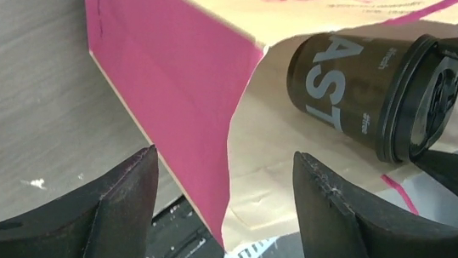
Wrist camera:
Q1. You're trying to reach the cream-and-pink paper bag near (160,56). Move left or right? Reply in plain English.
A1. To bring the tool in line with the cream-and-pink paper bag near (160,56), nudge it left.

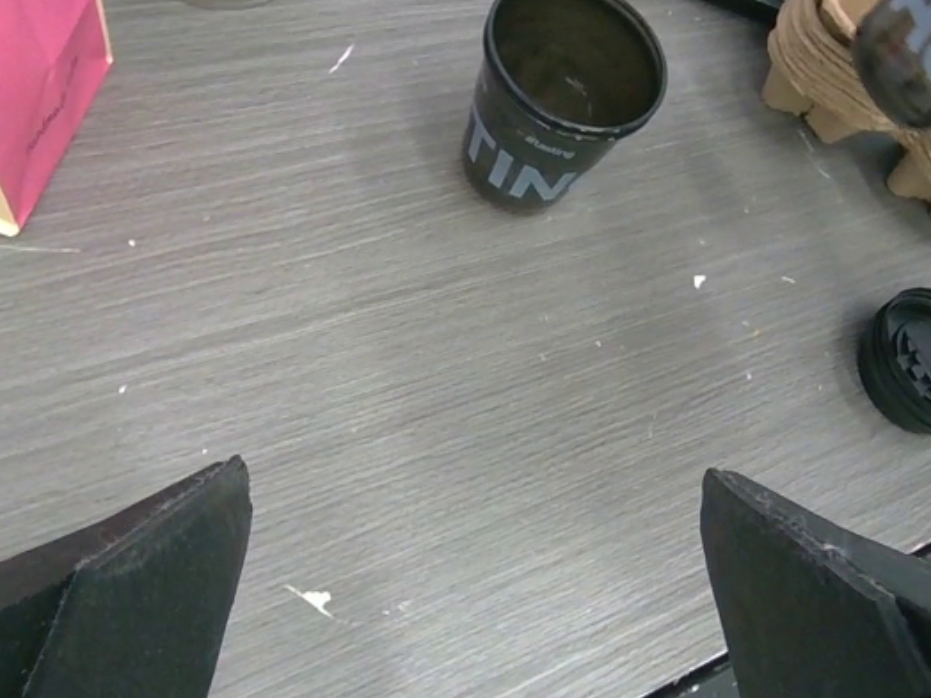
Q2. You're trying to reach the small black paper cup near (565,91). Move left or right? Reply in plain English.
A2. To bring the tool in line with the small black paper cup near (565,91), nudge it right.

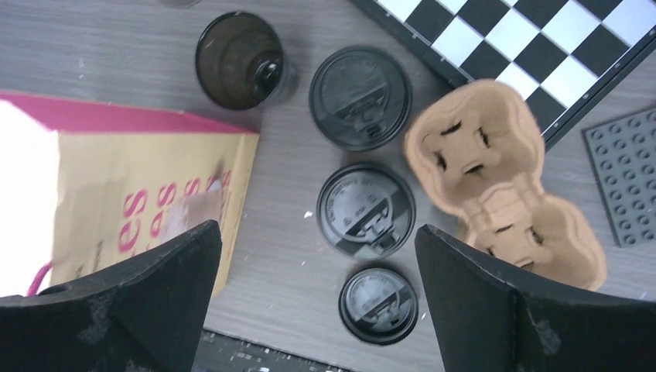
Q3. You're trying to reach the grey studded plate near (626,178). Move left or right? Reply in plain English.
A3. To bring the tool in line with the grey studded plate near (626,178), nudge it right.

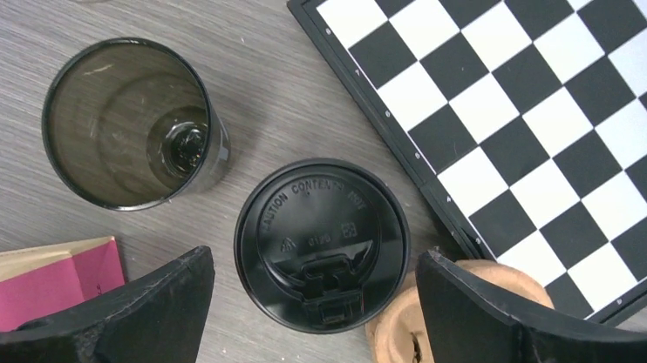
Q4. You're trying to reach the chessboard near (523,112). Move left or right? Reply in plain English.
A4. To bring the tool in line with the chessboard near (523,112), nudge it right.

